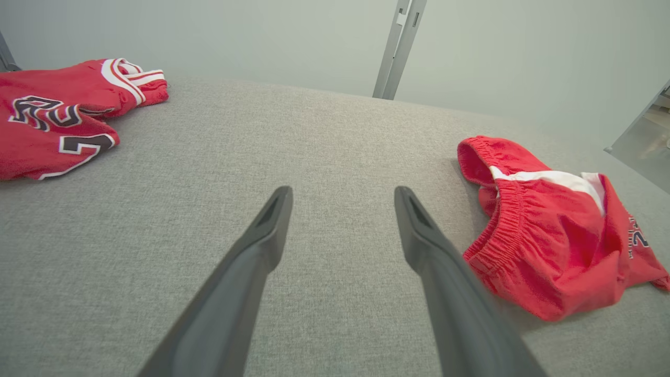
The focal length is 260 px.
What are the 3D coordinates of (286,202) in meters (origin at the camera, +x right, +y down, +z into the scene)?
(-0.018, 0.008, 0.096)

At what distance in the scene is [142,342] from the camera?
142mm

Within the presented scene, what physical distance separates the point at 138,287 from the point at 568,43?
116.7 cm

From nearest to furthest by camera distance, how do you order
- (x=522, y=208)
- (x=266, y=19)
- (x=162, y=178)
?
(x=522, y=208) < (x=162, y=178) < (x=266, y=19)

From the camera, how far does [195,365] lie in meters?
0.050

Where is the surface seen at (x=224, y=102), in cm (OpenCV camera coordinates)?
(-15.1, -10.6, 34.8)

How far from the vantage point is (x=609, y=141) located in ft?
3.426

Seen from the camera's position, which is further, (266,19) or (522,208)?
(266,19)

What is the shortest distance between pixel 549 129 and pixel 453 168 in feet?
1.364

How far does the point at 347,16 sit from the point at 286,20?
6.19 inches

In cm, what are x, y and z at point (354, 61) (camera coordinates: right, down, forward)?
(5.8, -34.2, 73.2)

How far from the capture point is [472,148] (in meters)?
0.288

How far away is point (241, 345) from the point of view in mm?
61

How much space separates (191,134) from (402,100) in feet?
2.295

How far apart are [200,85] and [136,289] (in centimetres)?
32.2

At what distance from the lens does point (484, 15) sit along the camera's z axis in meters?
0.694

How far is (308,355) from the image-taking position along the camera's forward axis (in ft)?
0.512

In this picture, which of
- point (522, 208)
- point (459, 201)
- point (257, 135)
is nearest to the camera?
point (522, 208)

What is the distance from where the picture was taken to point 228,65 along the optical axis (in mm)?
696

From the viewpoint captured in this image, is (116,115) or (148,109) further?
(148,109)

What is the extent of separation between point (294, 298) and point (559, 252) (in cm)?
19.1

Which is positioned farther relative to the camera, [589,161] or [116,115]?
[589,161]

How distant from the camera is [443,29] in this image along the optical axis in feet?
2.322
